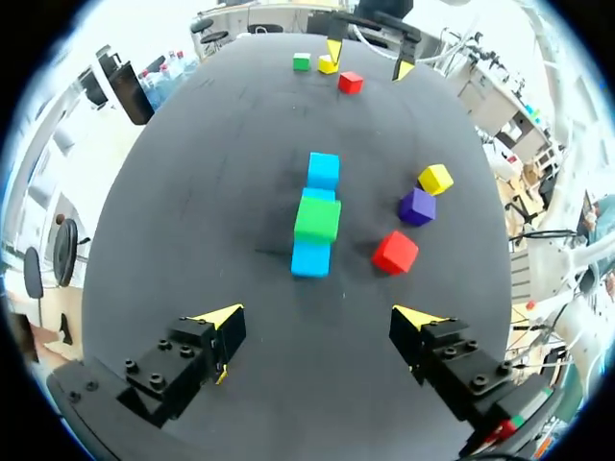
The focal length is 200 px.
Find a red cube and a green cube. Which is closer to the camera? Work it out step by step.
Red cube: pixel (351, 82), depth ≈ 26.1 cm
Green cube: pixel (317, 223), depth ≈ 14.4 cm
Comparison: 14.4 < 26.1
Closer to the camera: green cube
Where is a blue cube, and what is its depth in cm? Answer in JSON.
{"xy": [323, 170], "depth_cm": 19.3}
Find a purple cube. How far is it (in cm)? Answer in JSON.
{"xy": [417, 206], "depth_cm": 19.3}
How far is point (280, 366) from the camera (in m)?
0.159
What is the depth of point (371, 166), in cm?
23.9
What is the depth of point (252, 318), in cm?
17.1
